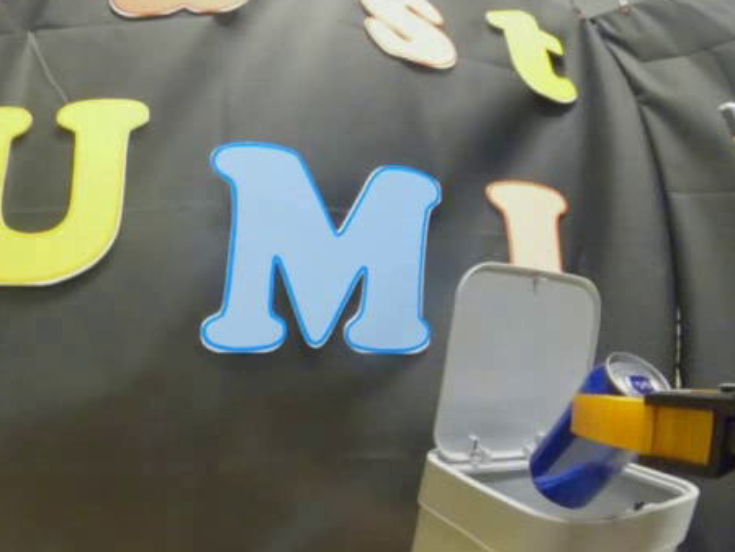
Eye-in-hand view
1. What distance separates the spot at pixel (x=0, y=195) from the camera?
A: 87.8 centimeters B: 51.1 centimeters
B
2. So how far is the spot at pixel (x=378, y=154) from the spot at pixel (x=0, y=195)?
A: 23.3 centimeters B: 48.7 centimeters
B
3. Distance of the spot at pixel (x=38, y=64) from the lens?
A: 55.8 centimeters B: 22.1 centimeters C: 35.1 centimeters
A
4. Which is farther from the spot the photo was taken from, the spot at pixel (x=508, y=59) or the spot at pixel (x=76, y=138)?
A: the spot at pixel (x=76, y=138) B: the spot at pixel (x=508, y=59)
B
